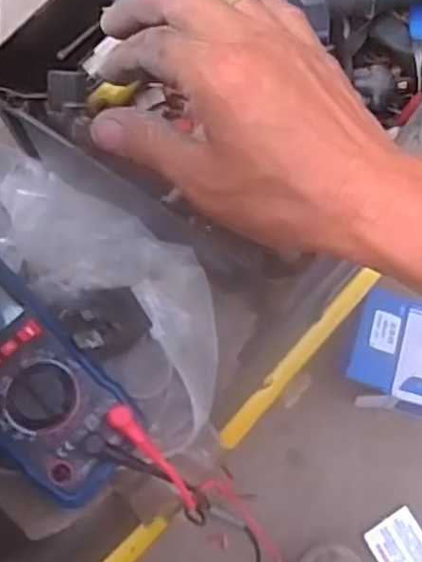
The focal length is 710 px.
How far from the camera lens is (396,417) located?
2.475ft

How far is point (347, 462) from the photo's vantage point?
0.747 metres

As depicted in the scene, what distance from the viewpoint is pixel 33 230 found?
404 millimetres

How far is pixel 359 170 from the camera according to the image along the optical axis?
280 millimetres

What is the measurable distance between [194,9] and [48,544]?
10.92 inches

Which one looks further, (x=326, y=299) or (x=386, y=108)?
(x=326, y=299)

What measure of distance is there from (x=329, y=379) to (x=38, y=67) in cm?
47.0

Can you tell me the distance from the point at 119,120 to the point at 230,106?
0.064 m

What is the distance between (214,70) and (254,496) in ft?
1.817

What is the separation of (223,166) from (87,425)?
0.543ft

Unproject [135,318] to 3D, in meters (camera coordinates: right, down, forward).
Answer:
(-0.040, 0.020, 0.392)

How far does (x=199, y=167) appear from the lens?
29.9cm

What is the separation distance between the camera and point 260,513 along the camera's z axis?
0.736m

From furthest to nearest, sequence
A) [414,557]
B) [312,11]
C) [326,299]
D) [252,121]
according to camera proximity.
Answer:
[414,557], [326,299], [312,11], [252,121]

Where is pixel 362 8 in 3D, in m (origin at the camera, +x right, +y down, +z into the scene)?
(0.090, -0.163, 0.409)

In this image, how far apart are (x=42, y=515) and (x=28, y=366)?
0.272ft

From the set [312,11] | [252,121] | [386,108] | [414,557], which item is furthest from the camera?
[414,557]

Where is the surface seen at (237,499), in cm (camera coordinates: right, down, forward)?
(2.8, 22.0, 73.6)

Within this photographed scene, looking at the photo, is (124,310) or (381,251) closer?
(381,251)

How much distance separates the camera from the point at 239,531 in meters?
0.734

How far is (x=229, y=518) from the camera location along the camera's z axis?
736 millimetres

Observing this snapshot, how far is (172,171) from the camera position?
12.10 inches

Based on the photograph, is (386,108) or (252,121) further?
(386,108)
